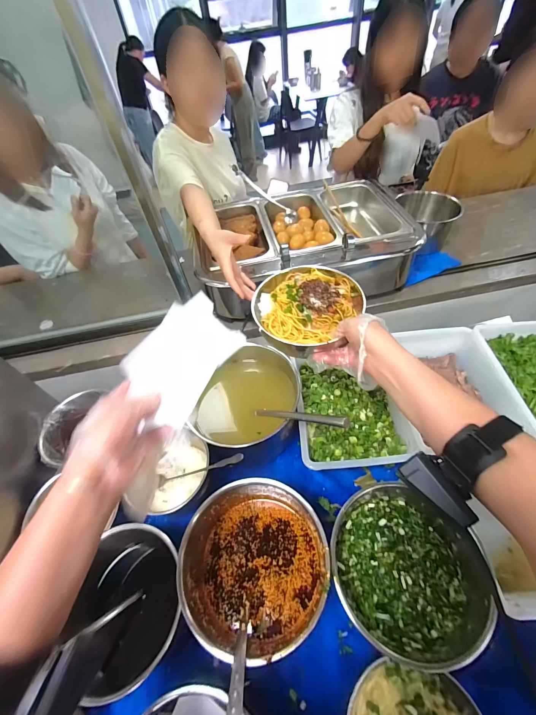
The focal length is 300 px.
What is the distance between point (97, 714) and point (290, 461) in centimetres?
42.4

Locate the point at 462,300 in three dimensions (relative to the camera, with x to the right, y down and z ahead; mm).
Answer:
(668, -195, 1035)

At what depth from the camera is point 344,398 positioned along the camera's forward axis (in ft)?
1.977

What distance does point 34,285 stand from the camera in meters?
1.146

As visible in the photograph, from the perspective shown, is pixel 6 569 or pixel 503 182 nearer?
pixel 6 569

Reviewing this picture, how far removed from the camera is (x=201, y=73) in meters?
0.819

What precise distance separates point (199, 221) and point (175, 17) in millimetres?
568

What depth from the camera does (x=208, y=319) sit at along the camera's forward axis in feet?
1.169

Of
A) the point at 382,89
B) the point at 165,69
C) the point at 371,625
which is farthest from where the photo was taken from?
the point at 382,89

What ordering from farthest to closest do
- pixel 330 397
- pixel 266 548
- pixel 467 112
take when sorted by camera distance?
pixel 467 112 → pixel 330 397 → pixel 266 548

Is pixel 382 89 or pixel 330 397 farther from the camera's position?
pixel 382 89

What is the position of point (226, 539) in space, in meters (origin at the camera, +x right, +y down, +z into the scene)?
(-0.065, 0.283, 0.467)

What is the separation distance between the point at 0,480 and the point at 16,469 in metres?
0.031

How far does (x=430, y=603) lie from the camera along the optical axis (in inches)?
16.75

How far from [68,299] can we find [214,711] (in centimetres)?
118.6

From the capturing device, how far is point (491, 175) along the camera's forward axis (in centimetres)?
114.5

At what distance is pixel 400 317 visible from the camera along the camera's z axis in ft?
3.906

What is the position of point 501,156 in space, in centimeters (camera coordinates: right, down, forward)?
(86.3, -74.1, 111.1)

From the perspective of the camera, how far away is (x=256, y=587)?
427mm

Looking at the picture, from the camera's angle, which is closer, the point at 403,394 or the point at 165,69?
the point at 403,394

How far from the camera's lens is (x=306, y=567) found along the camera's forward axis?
437 millimetres

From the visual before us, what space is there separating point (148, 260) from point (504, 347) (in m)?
1.116

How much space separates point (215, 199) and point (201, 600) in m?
1.014
